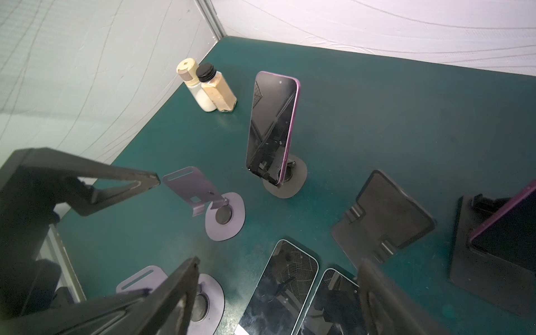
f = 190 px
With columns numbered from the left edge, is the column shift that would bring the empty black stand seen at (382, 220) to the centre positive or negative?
Negative
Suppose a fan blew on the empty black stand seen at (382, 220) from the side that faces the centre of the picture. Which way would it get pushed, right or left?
Right
